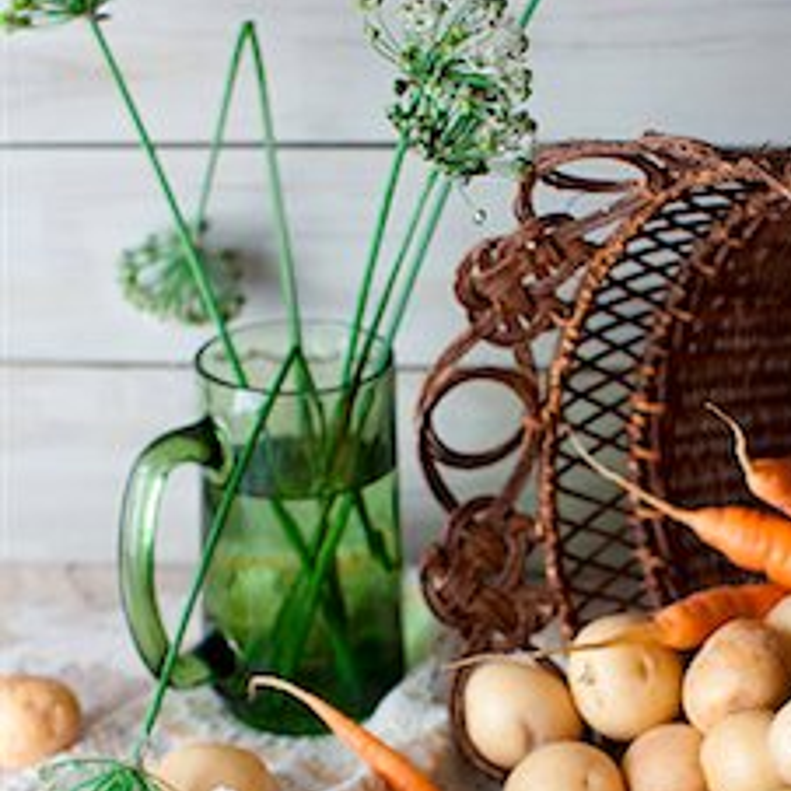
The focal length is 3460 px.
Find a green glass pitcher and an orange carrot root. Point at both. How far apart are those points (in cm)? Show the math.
Green glass pitcher: pixel (281, 526), depth: about 108.6 cm
Orange carrot root: pixel (400, 782), depth: about 105.6 cm
Difference across the image: about 8.8 cm
Depth difference = 108.6 - 105.6 = 3.0 cm
Distance = sqrt(difference across the image^2 + depth difference^2) = sqrt(8.8^2 + 3.0^2) = 9.3 cm
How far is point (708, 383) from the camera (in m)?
1.108
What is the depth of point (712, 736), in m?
1.018
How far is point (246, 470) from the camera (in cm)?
108.2
